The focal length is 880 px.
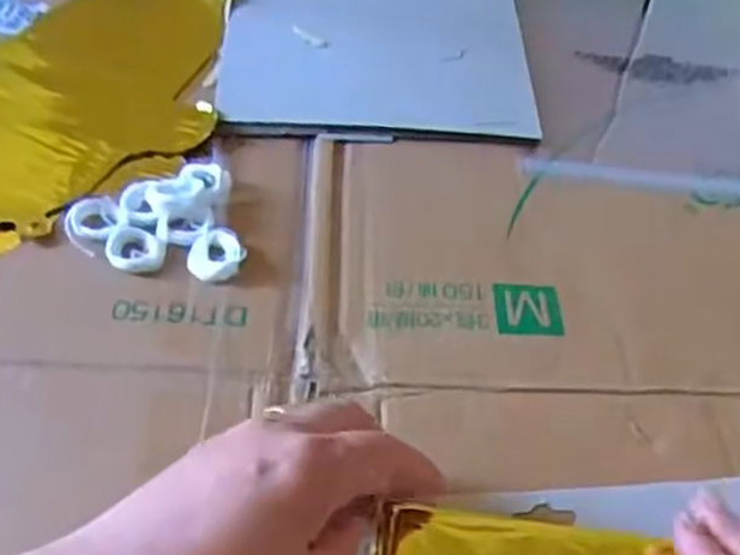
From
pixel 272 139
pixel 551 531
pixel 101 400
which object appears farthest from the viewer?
pixel 272 139

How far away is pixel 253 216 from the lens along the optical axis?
18.81 inches

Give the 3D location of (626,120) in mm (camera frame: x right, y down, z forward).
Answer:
(165, -101, 566)

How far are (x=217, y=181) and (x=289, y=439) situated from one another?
221 mm

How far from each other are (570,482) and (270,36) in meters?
0.352

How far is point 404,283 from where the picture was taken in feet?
1.475

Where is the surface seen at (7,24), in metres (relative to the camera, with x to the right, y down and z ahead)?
(-0.235, -0.164, 0.587)

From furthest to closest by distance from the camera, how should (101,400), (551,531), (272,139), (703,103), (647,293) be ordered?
(703,103)
(272,139)
(647,293)
(101,400)
(551,531)

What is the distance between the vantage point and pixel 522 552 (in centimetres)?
34.7

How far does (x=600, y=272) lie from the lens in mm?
463

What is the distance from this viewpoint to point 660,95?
0.594m

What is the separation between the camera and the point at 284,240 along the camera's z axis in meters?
0.466

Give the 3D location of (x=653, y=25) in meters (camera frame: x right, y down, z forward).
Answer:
(0.211, -0.188, 0.656)

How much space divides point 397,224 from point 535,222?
78mm

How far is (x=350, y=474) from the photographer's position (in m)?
0.295

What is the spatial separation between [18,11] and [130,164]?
0.605 feet

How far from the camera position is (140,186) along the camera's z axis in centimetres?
47.5

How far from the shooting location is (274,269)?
45.1 centimetres

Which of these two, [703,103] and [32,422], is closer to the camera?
[32,422]

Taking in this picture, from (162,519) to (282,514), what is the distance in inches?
1.44

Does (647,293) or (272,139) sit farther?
(272,139)

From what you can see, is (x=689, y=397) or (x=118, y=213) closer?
(x=689, y=397)

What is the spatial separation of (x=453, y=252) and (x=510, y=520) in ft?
0.514
